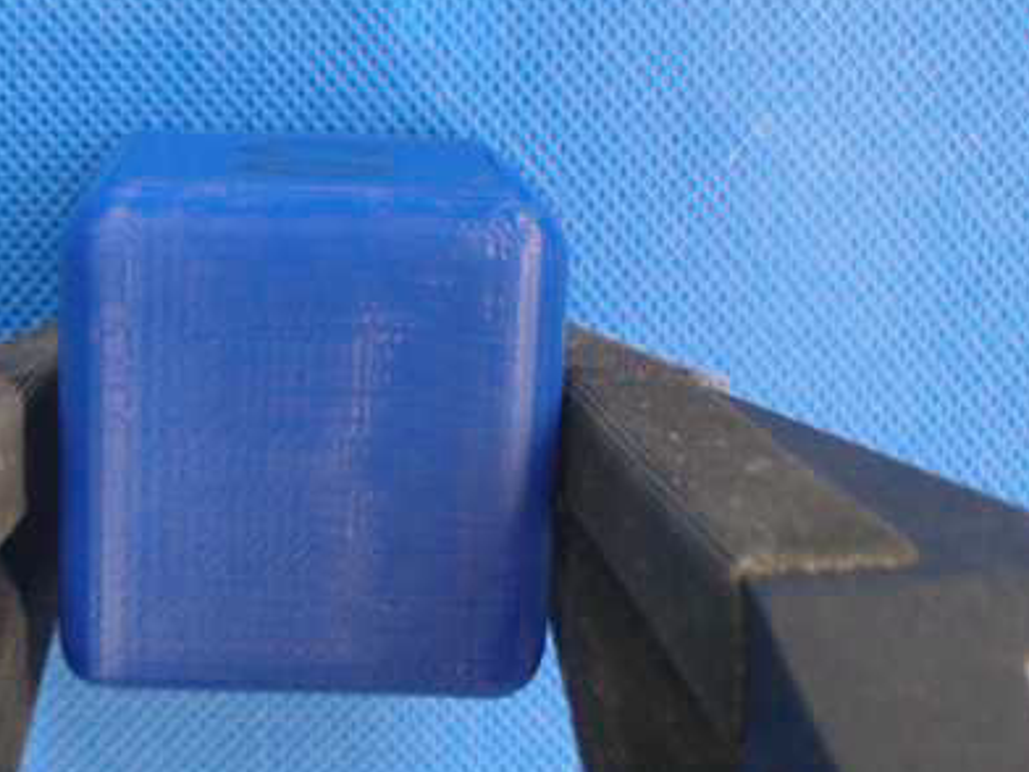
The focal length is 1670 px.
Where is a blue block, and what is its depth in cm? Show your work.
Position in the image: (313, 326)
Edge pixels: (61, 405), (557, 420)
Size in the image = sqrt((557 - 61)^2 + (420 - 405)^2) = 496 px
Physical size: about 3.7 cm
Distance = focal length * physical size / size in the image = 1670 * 3.7 / 496 = 12.5 cm
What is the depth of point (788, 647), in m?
0.09
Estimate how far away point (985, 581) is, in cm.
9.1
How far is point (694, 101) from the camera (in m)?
0.16
